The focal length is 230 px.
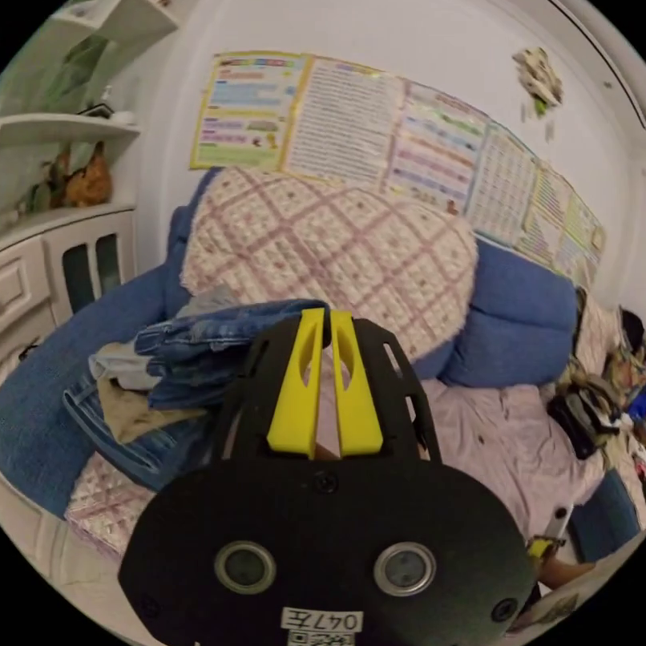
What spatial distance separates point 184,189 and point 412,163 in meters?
2.26

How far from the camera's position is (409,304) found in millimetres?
1309

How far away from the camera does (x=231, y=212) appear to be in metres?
1.19

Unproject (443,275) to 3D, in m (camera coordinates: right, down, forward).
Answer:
(0.769, -0.300, 1.298)

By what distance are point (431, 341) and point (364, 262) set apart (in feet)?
2.19

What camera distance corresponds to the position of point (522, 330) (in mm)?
1504

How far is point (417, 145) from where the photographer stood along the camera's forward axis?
65.13 inches

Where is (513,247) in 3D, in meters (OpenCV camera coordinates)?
(2.258, -0.876, 2.003)

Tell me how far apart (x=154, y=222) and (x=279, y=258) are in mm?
1671

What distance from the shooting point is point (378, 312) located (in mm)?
1309

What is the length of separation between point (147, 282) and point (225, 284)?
1.691 feet

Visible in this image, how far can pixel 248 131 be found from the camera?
1593 mm

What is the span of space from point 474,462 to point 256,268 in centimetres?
180.3

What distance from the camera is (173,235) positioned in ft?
4.11

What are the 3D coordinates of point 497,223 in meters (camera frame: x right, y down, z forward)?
(1.963, -1.107, 1.927)

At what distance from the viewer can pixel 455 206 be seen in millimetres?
1903

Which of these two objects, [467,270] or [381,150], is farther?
[381,150]

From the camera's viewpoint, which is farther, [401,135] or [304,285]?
[401,135]

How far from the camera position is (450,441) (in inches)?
47.24

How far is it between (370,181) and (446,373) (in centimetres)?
184.5

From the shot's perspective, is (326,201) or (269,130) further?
(269,130)
